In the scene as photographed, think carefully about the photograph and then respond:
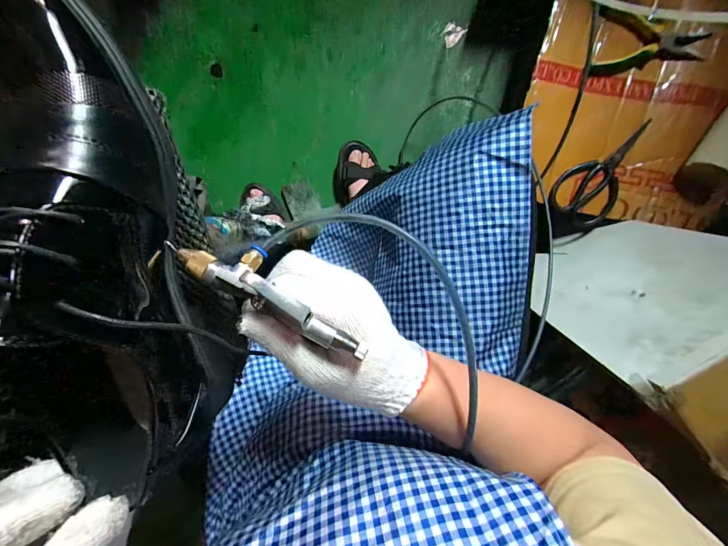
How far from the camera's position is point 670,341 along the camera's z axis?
0.402 meters

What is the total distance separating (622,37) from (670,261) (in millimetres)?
410

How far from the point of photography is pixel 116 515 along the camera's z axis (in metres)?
0.159

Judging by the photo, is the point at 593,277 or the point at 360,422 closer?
the point at 360,422

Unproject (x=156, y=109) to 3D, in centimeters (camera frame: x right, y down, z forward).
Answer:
(-13.2, -10.4, 21.0)

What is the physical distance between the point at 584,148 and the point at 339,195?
1.679 ft

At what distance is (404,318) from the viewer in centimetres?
39.2

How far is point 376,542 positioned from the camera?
0.188 meters

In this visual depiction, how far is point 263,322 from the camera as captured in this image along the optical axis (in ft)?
0.640

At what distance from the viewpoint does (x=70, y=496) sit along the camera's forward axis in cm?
15.9

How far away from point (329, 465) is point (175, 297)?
6.77 inches

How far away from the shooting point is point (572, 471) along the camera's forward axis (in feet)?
0.825

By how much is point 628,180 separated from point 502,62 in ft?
1.331

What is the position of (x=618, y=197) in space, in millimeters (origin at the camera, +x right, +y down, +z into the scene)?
(482, -144, 626)

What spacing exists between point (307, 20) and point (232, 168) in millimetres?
414

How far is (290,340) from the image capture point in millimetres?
202

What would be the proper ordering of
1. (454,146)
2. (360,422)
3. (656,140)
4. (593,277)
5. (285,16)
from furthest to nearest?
(285,16)
(656,140)
(593,277)
(454,146)
(360,422)

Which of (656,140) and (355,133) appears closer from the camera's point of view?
(656,140)

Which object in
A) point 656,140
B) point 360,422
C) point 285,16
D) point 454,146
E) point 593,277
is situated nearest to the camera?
point 360,422

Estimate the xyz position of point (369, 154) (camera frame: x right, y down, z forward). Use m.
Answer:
(0.014, -0.286, 0.796)

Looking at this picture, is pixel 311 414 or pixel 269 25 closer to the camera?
pixel 311 414

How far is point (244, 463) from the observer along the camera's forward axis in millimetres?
373

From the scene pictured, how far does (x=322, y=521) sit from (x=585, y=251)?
2.141 ft
